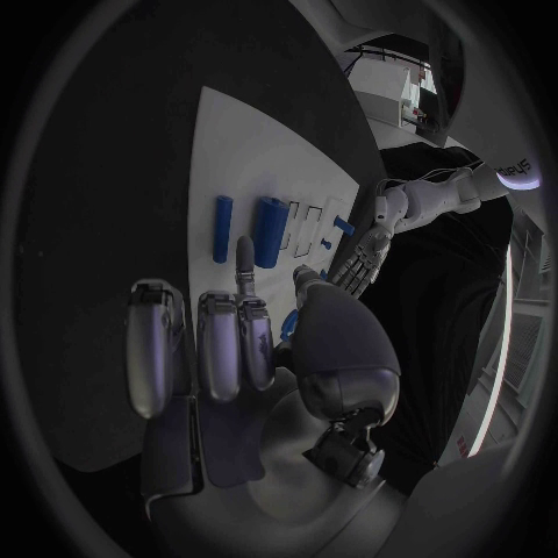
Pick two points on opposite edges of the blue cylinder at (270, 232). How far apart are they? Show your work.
Physical span ≈ 3.0 cm
Edge pixels: (254, 230), (283, 235)
Span in the image = √((283 - 254)² + (235 - 230)²) = 29 px
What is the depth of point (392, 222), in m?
0.34
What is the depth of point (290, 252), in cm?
24.0
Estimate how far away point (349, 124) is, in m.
0.20
